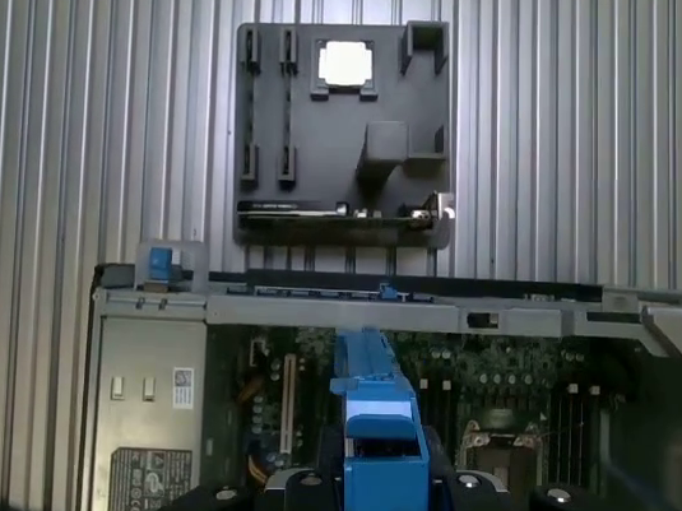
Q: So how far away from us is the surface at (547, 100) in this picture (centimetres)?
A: About 49.0 cm.
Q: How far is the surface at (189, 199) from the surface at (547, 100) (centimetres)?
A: About 36.3 cm.
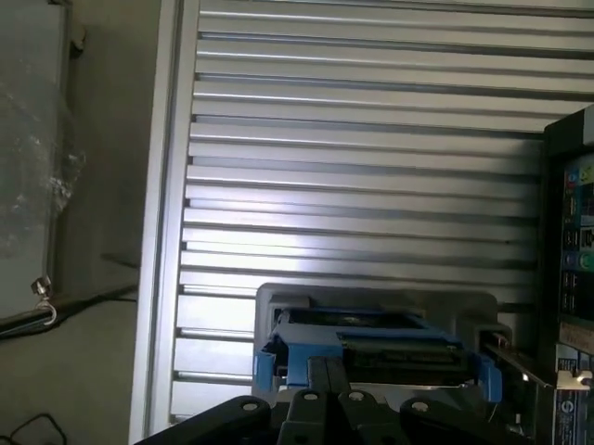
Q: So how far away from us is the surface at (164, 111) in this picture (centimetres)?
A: About 34.2 cm.
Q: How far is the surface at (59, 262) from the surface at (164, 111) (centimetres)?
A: About 108.7 cm.
